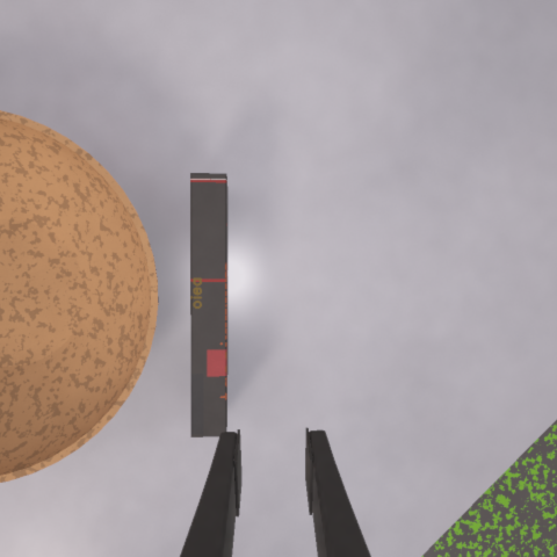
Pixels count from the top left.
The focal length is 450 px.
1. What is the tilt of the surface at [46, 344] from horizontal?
0°
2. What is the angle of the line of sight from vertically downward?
6°
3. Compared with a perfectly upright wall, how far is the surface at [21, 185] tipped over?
58°
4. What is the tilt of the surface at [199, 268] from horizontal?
0°
